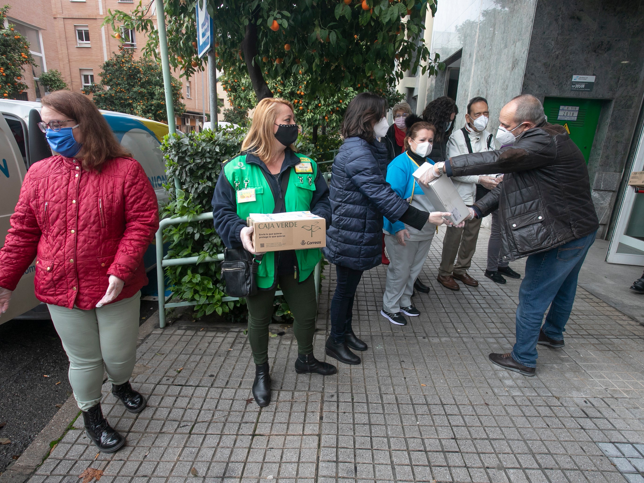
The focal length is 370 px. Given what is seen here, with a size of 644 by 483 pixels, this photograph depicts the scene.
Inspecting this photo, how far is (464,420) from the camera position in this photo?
2455 mm

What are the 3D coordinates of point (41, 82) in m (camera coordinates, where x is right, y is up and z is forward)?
(-12.67, 7.20, 16.79)

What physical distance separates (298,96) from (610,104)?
19.4 feet

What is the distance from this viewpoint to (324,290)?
173 inches

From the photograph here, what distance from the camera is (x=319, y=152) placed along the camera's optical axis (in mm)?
6094

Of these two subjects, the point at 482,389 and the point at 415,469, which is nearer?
the point at 415,469

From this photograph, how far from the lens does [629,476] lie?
2.08 metres

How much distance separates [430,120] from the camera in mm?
4114

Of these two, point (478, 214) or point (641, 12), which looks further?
point (641, 12)

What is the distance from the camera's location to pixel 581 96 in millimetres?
6052

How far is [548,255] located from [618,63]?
5.17 meters

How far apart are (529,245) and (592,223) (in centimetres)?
48

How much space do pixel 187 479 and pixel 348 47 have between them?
4.32 metres

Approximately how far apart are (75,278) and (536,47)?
6934 millimetres

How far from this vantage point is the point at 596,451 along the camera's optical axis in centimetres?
224

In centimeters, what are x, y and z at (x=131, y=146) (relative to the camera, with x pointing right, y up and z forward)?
(-226, 112, 442)

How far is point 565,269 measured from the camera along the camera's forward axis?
9.03ft

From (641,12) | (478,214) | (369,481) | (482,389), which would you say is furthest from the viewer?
(641,12)

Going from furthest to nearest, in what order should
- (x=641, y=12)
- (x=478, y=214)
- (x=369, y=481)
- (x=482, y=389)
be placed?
1. (x=641, y=12)
2. (x=478, y=214)
3. (x=482, y=389)
4. (x=369, y=481)

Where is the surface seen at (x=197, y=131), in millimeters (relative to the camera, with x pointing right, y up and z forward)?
(-1338, 1184, 4006)

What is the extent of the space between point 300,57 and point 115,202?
9.86 ft

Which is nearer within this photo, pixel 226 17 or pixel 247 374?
pixel 247 374

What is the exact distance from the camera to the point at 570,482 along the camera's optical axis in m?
2.03
